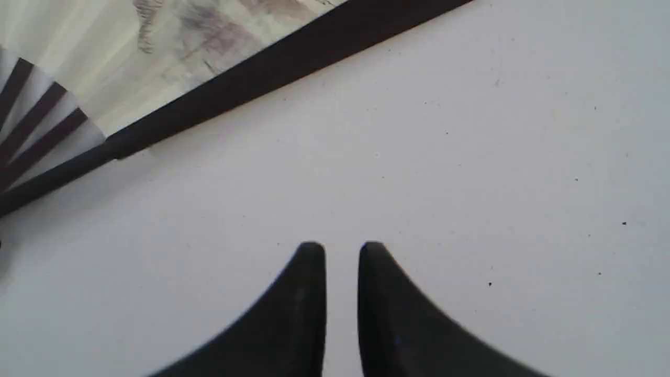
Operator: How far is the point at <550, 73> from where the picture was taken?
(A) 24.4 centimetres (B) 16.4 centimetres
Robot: A
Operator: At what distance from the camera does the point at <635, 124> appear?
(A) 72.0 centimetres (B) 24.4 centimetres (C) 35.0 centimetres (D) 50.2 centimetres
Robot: B
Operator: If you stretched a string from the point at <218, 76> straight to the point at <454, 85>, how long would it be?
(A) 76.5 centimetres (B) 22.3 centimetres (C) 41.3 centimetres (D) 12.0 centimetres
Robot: D
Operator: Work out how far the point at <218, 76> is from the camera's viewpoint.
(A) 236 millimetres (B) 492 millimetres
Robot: A
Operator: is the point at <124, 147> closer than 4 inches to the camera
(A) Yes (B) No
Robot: B
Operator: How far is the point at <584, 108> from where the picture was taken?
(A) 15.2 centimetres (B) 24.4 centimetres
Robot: B
